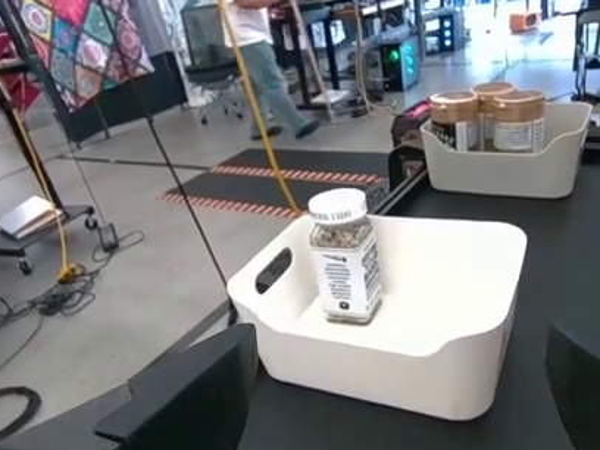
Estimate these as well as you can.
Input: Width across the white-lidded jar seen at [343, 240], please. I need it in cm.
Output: 5 cm
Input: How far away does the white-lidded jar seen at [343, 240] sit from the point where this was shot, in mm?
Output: 376 mm
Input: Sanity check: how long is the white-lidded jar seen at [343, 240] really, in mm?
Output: 113 mm
